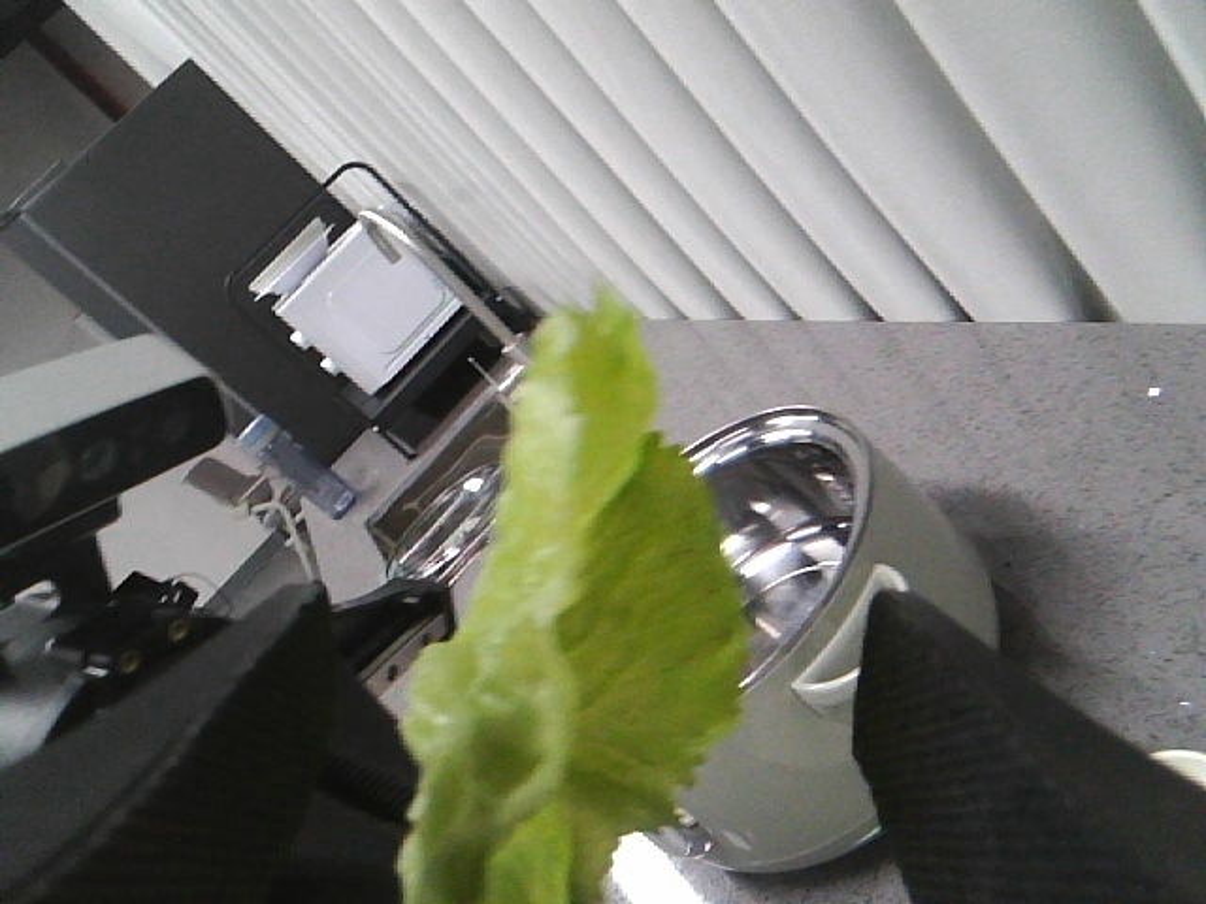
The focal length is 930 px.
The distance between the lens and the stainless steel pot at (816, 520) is 59.6 cm.
